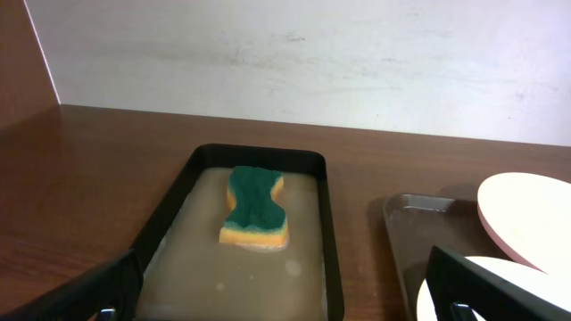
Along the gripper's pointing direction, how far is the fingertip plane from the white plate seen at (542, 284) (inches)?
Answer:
5.0in.
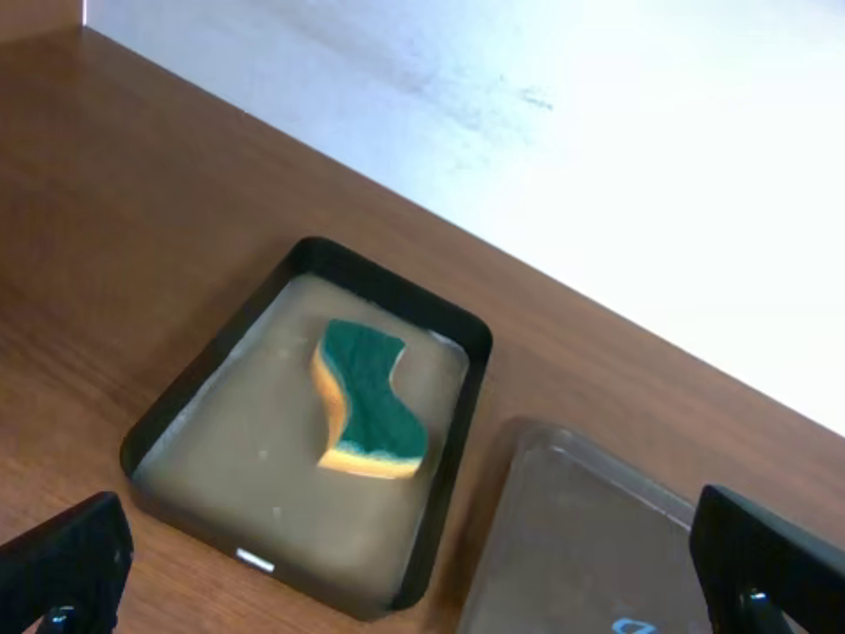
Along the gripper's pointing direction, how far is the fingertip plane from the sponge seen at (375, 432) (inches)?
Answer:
9.7in.
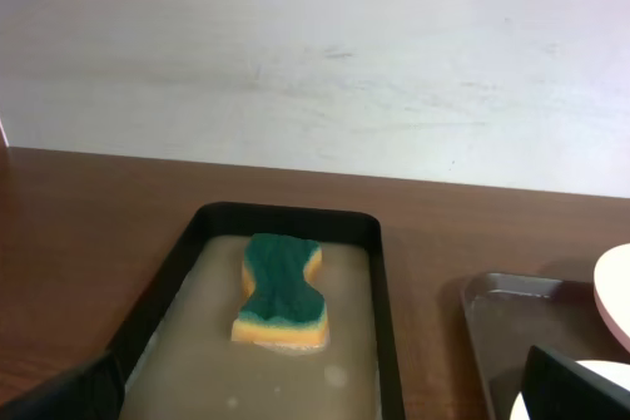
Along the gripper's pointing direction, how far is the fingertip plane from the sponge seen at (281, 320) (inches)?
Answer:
6.9in.
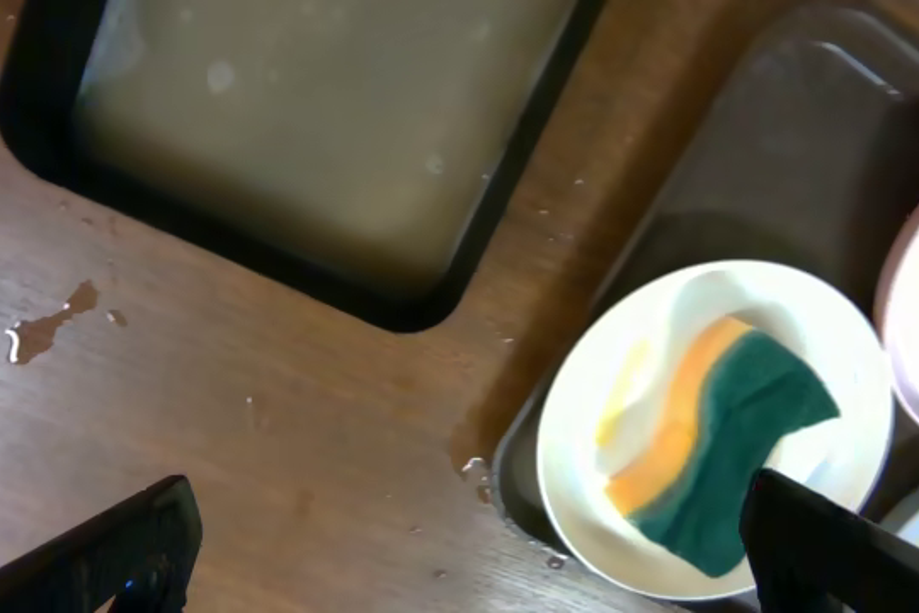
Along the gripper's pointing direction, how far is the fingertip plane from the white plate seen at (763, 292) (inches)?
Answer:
7.2in.
